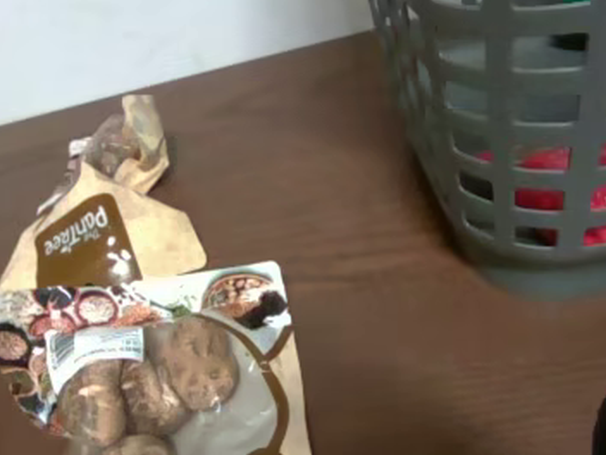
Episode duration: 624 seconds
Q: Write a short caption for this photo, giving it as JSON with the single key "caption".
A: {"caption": "Two food packets and a grey plastic basket on a dark wooden surface"}
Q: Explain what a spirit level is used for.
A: A spirit level is used to check whether a surface is perfectly horizontal or vertical.
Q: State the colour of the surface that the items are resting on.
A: Dark brown
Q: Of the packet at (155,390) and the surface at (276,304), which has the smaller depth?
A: The packet at (155,390).
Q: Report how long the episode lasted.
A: The episode lasted 624 seconds.
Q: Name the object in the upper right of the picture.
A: It is a grey plastic basket with slotted sides.
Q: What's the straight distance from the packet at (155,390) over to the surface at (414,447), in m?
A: About 0.117m.
